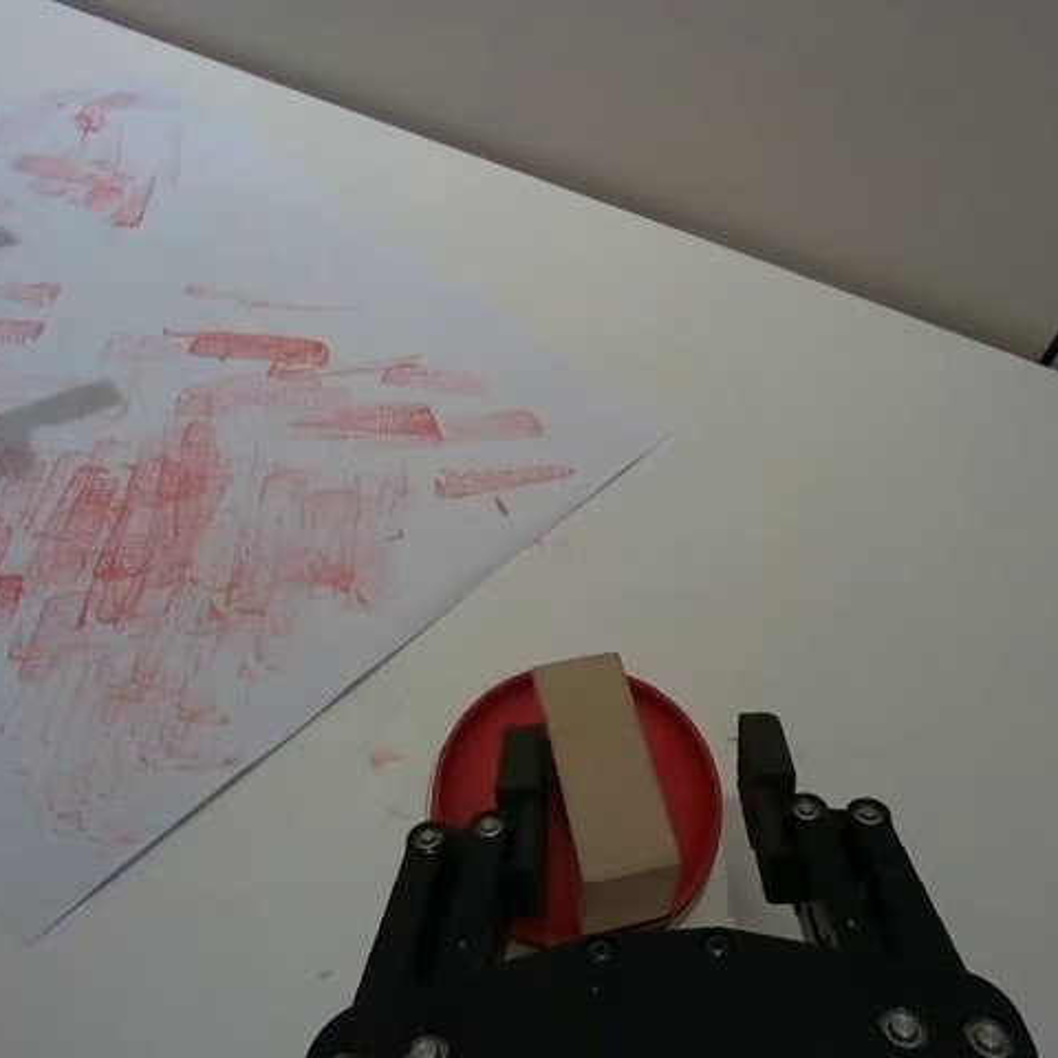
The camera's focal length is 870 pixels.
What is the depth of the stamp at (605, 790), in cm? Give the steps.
Real span ≈ 1.8 cm
Edge pixels: (564, 799), (656, 780)
Span in pixels = √((656 - 564)² + (799 - 780)²) = 94 px
Distance from the camera = focal length × real span / span in pixels = 870 × 1.8 / 94 = 16.7 cm
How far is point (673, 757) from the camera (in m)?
0.20
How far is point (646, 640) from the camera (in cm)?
24.6
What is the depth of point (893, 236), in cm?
35.1
